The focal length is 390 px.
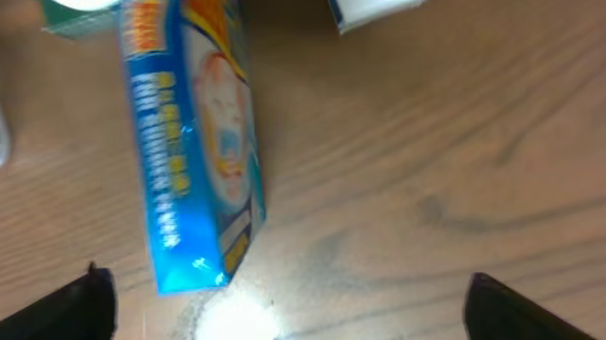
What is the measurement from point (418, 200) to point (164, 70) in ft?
0.550

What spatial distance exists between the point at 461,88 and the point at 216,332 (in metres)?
0.208

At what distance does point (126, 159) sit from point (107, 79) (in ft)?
0.161

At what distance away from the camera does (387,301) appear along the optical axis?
24.3 centimetres

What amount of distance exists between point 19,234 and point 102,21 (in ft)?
0.457

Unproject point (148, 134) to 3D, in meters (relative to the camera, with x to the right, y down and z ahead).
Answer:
(-0.051, -0.012, 0.128)

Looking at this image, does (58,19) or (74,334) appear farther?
(58,19)

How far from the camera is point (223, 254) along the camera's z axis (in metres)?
0.138

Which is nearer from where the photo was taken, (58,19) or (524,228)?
(58,19)

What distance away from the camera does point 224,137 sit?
0.161 meters

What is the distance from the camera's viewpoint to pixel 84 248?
23.6cm

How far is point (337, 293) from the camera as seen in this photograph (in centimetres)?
24.2

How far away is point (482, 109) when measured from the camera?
235mm

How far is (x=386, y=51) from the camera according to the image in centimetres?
23.1

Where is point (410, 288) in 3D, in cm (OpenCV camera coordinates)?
(6.5, 7.2, 24.2)

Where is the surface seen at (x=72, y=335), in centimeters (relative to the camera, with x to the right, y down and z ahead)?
(-4.6, 3.3, 7.7)

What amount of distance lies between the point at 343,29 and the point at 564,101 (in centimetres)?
13.8

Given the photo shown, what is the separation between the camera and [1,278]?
236 millimetres

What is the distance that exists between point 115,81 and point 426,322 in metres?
0.238

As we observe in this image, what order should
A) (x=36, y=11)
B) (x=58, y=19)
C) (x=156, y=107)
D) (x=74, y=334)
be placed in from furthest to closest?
1. (x=36, y=11)
2. (x=58, y=19)
3. (x=156, y=107)
4. (x=74, y=334)

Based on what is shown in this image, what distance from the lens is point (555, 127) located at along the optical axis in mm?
237

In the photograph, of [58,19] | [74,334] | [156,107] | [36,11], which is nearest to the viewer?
[74,334]
